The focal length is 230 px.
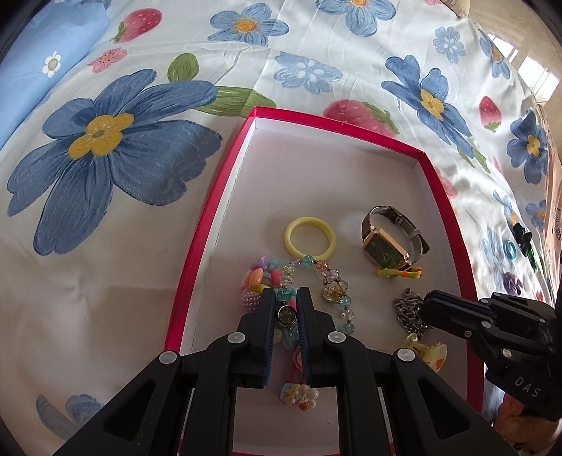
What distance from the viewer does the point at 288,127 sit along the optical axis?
0.229m

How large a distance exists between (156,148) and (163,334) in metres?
0.160

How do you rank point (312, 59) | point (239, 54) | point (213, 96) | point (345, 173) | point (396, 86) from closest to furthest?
point (345, 173)
point (213, 96)
point (239, 54)
point (312, 59)
point (396, 86)

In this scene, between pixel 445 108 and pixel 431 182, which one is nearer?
pixel 431 182

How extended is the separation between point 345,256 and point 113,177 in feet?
0.678

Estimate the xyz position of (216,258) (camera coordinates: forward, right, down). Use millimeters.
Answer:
(146, -43, 20)

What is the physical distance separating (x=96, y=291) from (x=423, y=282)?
0.251 meters

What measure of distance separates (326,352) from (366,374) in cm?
1.9

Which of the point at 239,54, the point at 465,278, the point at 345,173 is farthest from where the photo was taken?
the point at 239,54

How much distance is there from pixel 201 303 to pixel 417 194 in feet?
0.783

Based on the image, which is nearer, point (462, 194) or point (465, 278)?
point (465, 278)

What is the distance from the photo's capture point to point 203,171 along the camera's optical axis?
181mm

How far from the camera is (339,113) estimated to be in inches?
10.94

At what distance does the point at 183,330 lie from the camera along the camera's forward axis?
10.2 centimetres

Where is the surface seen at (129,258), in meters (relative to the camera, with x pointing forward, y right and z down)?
(0.128, -0.104, 0.020)

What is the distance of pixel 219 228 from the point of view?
6.22 inches

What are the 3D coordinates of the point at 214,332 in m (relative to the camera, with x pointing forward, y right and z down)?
(0.119, -0.040, 0.062)

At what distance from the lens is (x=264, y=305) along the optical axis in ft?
0.335

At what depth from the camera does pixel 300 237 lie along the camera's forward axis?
0.165 metres

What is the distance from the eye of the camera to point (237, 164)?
0.190 meters

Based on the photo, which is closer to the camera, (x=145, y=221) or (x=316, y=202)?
(x=145, y=221)

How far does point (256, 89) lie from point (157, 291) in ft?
0.912

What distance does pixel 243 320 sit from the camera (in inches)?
3.63
